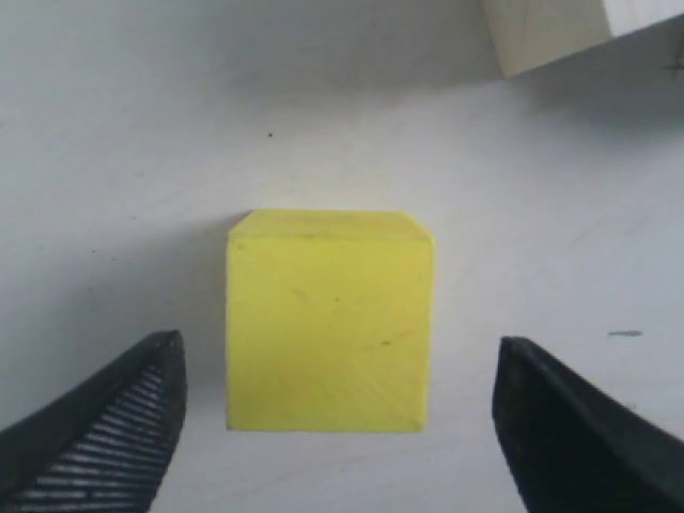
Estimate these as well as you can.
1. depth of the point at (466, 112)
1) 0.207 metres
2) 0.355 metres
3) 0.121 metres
1)
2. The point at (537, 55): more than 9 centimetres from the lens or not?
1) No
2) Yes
2)
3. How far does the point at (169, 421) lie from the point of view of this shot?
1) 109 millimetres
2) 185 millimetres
1)
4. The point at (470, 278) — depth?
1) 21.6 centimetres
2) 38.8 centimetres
1)
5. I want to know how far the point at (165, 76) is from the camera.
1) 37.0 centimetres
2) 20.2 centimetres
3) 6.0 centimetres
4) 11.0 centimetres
2)
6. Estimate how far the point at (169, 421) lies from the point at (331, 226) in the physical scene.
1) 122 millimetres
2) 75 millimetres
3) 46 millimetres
2)
